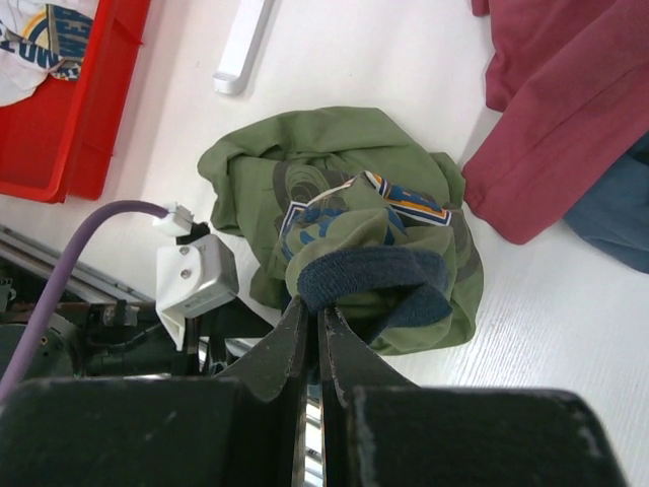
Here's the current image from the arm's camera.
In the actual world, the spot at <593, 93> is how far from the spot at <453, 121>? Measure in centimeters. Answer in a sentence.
The distance separating the spot at <593, 93> and the spot at <453, 121> is roughly 14.5 centimeters.
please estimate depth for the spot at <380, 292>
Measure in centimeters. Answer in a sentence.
Looking through the camera, the spot at <380, 292> is about 15.5 centimeters away.
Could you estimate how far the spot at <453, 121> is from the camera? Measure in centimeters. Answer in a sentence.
The depth of the spot at <453, 121> is 41.1 centimeters.
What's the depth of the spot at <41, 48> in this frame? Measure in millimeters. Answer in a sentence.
The spot at <41, 48> is at a depth of 475 millimeters.
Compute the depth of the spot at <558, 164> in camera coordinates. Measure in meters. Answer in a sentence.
Seen from the camera, the spot at <558, 164> lies at a depth of 0.330 meters.
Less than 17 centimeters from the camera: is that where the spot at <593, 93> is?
No
